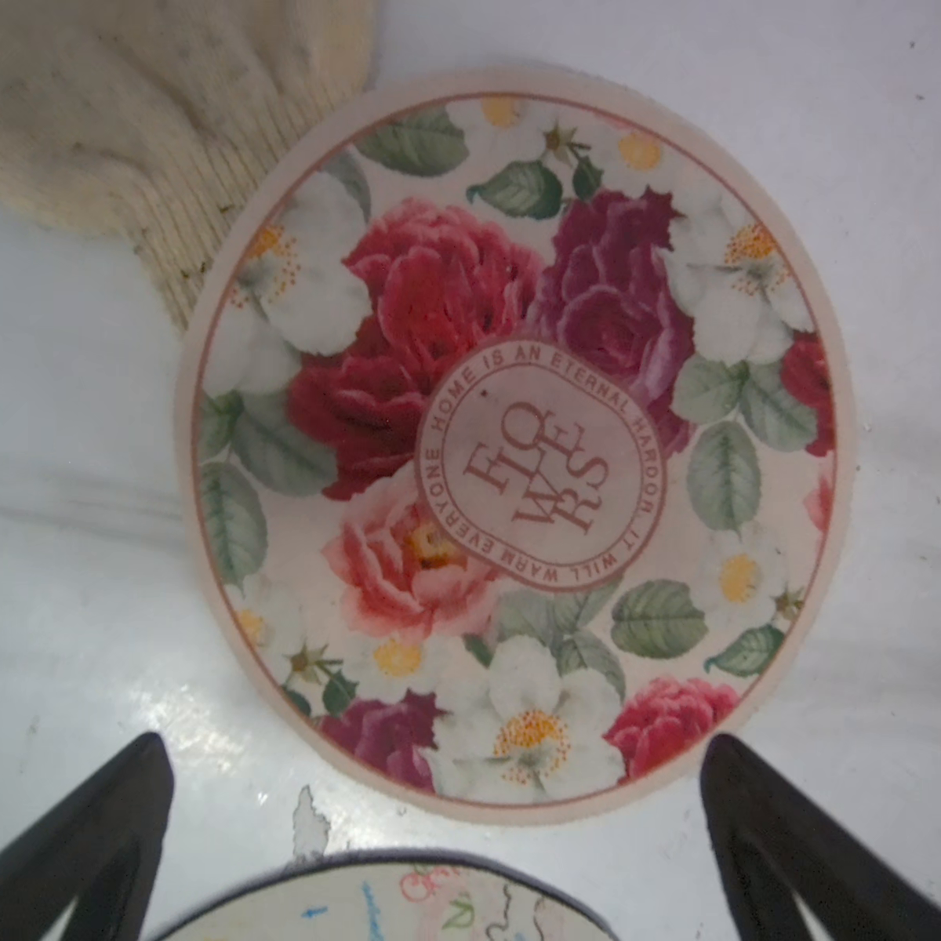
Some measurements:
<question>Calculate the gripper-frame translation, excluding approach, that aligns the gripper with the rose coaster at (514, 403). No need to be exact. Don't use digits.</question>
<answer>Two centimetres to the right, four centimetres up</answer>
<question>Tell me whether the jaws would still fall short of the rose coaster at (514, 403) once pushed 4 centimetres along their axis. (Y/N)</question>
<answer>Y</answer>
